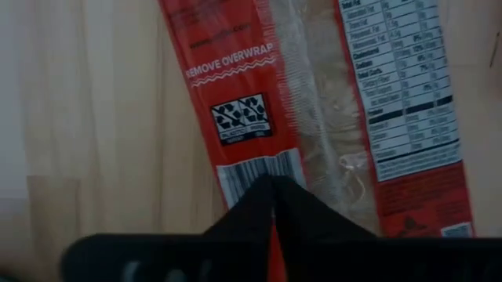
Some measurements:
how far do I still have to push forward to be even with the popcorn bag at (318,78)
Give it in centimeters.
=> 0.7cm
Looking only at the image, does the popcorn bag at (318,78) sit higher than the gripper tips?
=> yes
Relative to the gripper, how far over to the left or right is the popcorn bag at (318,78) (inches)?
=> 0.6in right
